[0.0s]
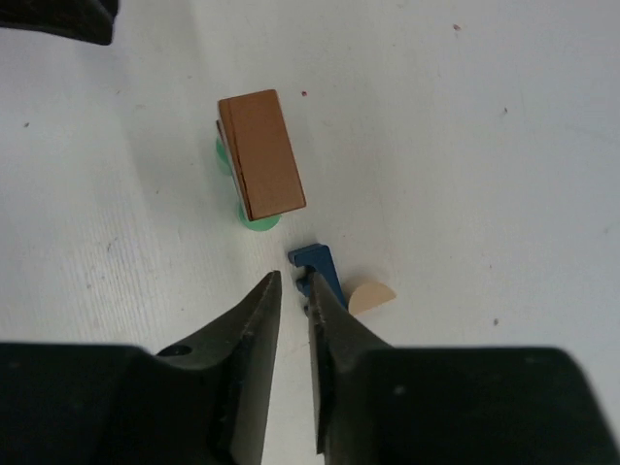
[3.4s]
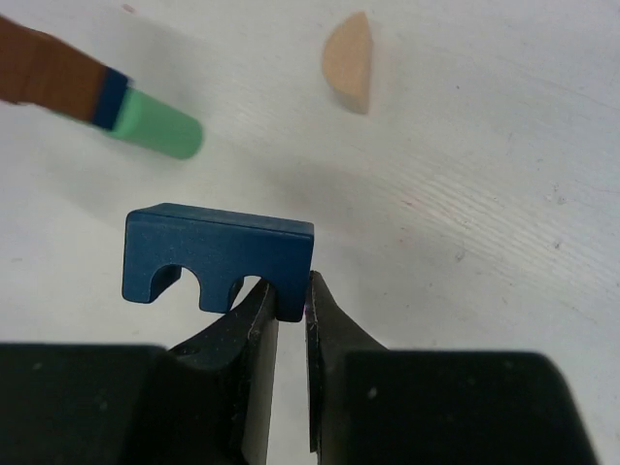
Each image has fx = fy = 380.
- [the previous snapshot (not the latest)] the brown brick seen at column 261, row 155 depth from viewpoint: 0.18 meters
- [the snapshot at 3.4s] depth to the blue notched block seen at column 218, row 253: 0.12 meters
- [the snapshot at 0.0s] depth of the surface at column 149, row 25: 0.30 meters
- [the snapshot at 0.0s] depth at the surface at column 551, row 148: 0.38 meters
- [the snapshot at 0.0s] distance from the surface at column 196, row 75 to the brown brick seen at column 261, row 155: 0.16 meters
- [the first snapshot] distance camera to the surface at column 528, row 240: 0.38 meters
